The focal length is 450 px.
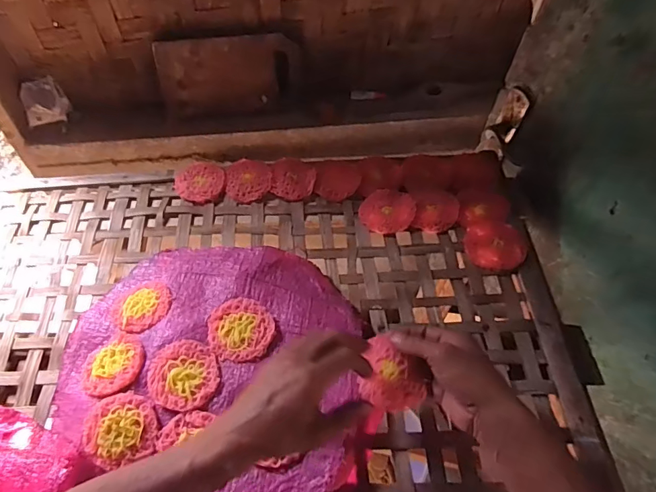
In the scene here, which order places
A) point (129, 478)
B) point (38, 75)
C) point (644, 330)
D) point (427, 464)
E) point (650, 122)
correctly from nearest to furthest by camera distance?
point (129, 478) < point (427, 464) < point (650, 122) < point (644, 330) < point (38, 75)

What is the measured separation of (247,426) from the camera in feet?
1.153

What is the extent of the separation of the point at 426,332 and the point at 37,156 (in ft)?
2.873

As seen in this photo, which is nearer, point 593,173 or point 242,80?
point 593,173

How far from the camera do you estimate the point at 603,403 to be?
0.713 meters

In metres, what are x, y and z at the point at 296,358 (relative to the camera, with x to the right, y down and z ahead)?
(-0.030, 0.099, 0.385)

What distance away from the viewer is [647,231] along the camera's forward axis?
59.6 centimetres

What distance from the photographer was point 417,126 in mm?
969

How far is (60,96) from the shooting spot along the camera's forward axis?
91.7 centimetres

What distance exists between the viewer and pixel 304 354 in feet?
1.277

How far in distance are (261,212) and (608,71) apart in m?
0.460

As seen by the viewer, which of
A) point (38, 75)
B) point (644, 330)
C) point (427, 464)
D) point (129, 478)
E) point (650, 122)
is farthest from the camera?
point (38, 75)

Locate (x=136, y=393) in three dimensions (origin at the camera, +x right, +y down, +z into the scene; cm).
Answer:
(-21.1, 16.3, 46.6)

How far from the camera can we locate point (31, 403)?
0.492 metres

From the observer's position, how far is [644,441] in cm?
65.7

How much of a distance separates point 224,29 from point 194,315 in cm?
60.3

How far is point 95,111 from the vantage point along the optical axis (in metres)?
0.954

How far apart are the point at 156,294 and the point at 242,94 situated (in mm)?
537

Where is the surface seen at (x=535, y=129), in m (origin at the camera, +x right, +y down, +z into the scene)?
(0.290, -0.162, 0.706)

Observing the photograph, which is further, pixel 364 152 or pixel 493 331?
pixel 364 152

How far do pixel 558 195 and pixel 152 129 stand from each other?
0.780m

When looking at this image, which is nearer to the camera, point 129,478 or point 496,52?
point 129,478

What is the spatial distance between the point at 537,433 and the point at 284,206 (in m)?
0.451
